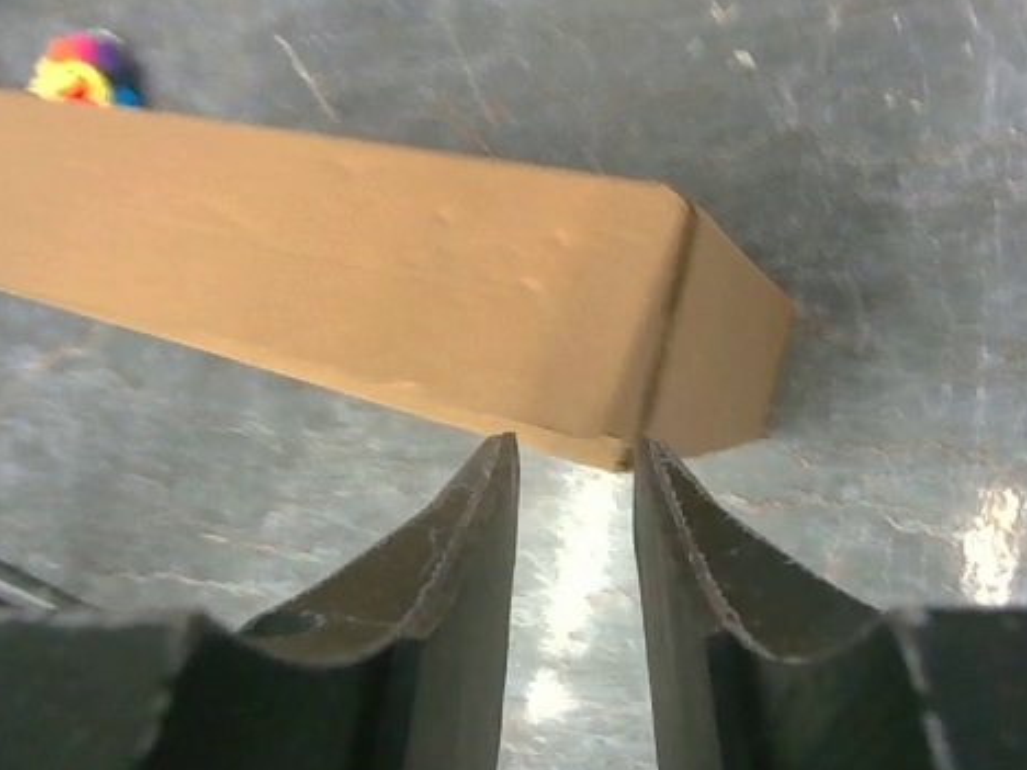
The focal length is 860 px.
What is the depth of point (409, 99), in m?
0.429
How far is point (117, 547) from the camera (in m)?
0.475
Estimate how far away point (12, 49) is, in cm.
53.4
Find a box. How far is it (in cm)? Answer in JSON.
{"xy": [562, 310], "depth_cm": 18.9}
